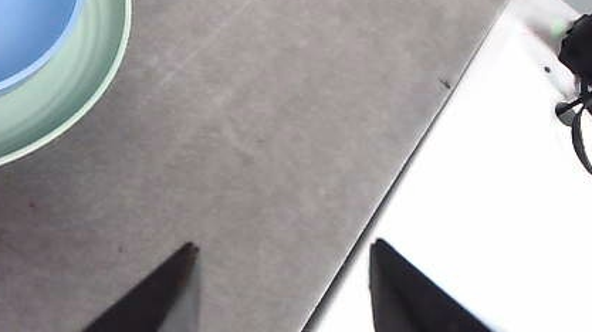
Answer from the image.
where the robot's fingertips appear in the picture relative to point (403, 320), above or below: above
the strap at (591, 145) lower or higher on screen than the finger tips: higher
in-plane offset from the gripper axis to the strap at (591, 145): 0.225 meters to the right, 0.125 meters down
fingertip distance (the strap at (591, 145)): 0.424 meters
